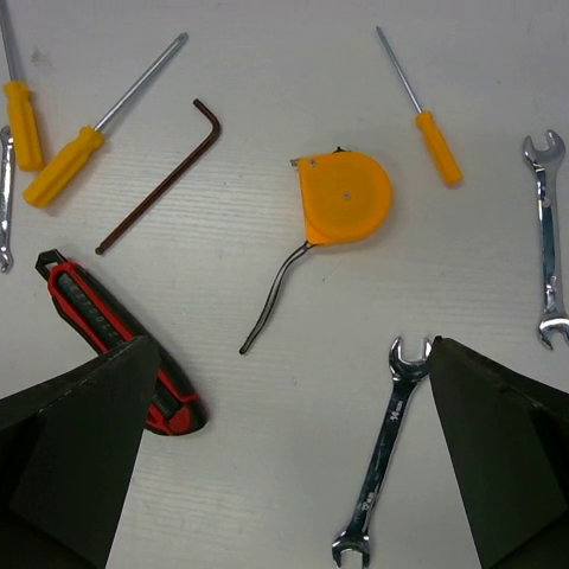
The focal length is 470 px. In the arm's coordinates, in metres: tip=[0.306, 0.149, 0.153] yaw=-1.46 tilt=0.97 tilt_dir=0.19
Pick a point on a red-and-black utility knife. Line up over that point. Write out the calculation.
Red-and-black utility knife: pixel (84, 302)
Spot straight below the gripper: (324, 340)
Gap right in the image: about -0.155 m
Gap up in the image: about 0.025 m
Image right, in the arm's axes = (cos(yaw), sin(yaw)) = (cos(-1.46), sin(-1.46)) = (0.111, -0.994)
Image up, in the arm's axes = (-sin(yaw), cos(yaw)) = (0.994, 0.111)
Move = gap right * image right + gap up * image up = -0.155 * (0.111, -0.994) + 0.025 * (0.994, 0.111) = (0.008, 0.157) m
New position = tip + move = (0.306, 0.149) + (0.008, 0.157) = (0.314, 0.306) m
Distance to move = sqrt(0.008^2 + 0.157^2) = 0.157 m
Already lined up (within 0.02 m)? 0.157 >= 0.02, so no
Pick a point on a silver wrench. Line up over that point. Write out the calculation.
Silver wrench: pixel (0, 261)
Spot straight below the gripper: (324, 340)
Gap right in the image: about -0.232 m
Gap up in the image: about 0.058 m
Image right, in the arm's axes = (cos(yaw), sin(yaw)) = (cos(-1.46), sin(-1.46)) = (0.111, -0.994)
Image up, in the arm's axes = (-sin(yaw), cos(yaw)) = (0.994, 0.111)
Move = gap right * image right + gap up * image up = -0.232 * (0.111, -0.994) + 0.058 * (0.994, 0.111) = (0.032, 0.237) m
New position = tip + move = (0.306, 0.149) + (0.032, 0.237) = (0.338, 0.386) m
Distance to move = sqrt(0.032^2 + 0.237^2) = 0.239 m
Already lined up (within 0.02 m)? 0.239 >= 0.02, so no
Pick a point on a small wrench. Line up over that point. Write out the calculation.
Small wrench: pixel (545, 162)
Spot straight below the gripper: (324, 340)
Gap right in the image: about 0.141 m
Gap up in the image: about 0.109 m
Image right, in the arm's axes = (cos(yaw), sin(yaw)) = (cos(-1.46), sin(-1.46)) = (0.111, -0.994)
Image up, in the arm's axes = (-sin(yaw), cos(yaw)) = (0.994, 0.111)
Move = gap right * image right + gap up * image up = 0.141 * (0.111, -0.994) + 0.109 * (0.994, 0.111) = (0.124, -0.128) m
New position = tip + move = (0.306, 0.149) + (0.124, -0.128) = (0.430, 0.021) m
Distance to move = sqrt(0.124^2 + (-0.128)^2) = 0.178 m
Already lined up (within 0.02 m)? 0.178 >= 0.02, so no
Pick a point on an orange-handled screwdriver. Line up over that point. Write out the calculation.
Orange-handled screwdriver: pixel (448, 166)
Spot straight below the gripper: (324, 340)
Gap right in the image: about 0.080 m
Gap up in the image: about 0.107 m
Image right, in the arm's axes = (cos(yaw), sin(yaw)) = (cos(-1.46), sin(-1.46)) = (0.111, -0.994)
Image up, in the arm's axes = (-sin(yaw), cos(yaw)) = (0.994, 0.111)
Move = gap right * image right + gap up * image up = 0.080 * (0.111, -0.994) + 0.107 * (0.994, 0.111) = (0.115, -0.068) m
New position = tip + move = (0.306, 0.149) + (0.115, -0.068) = (0.421, 0.081) m
Distance to move = sqrt(0.115^2 + (-0.068)^2) = 0.134 m
Already lined up (within 0.02 m)? 0.134 >= 0.02, so no
